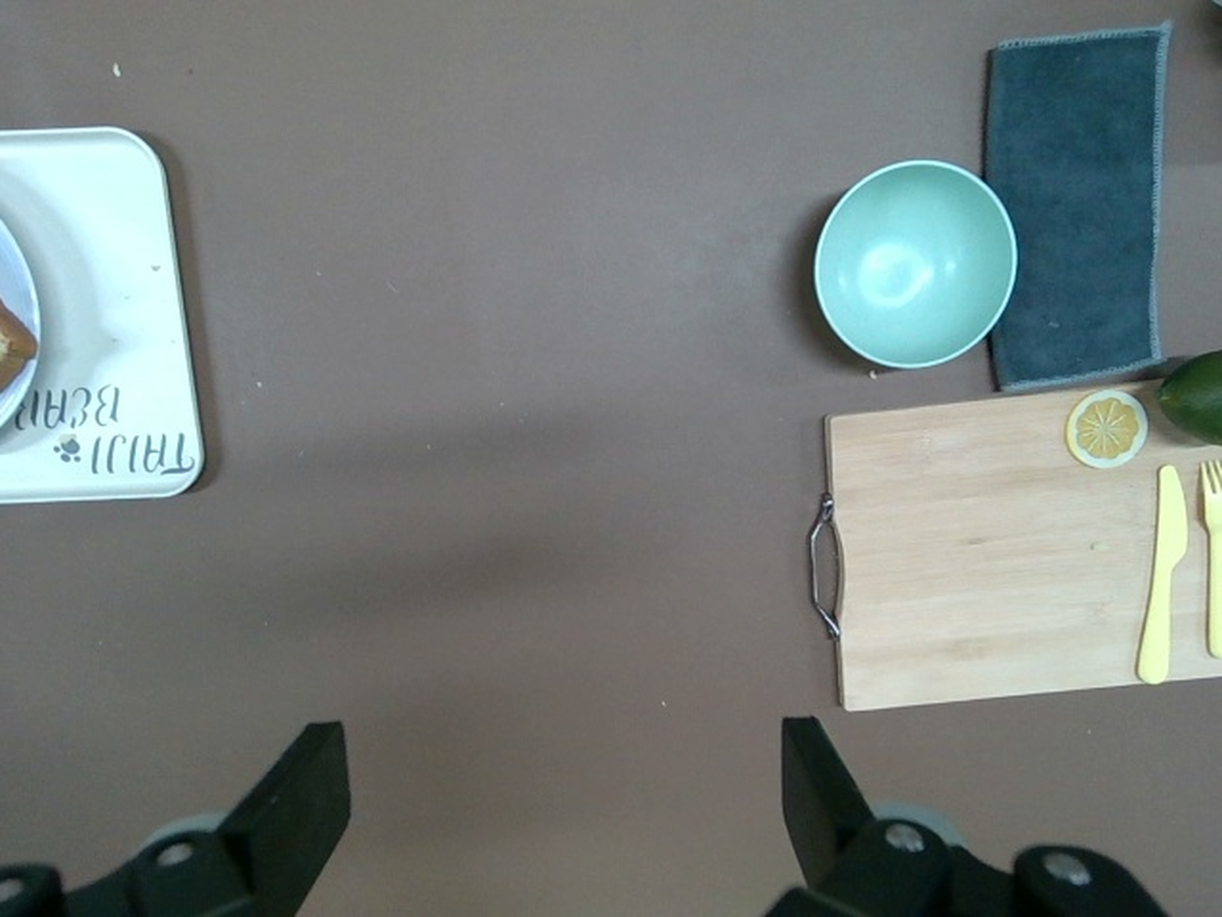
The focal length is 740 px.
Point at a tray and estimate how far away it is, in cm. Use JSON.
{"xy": [104, 428], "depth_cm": 55.7}
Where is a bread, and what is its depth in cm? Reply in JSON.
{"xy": [20, 344], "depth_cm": 52.9}
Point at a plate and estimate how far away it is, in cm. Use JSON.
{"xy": [10, 400], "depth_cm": 55.1}
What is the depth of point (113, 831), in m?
0.616
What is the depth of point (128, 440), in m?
0.557
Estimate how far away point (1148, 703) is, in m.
0.585
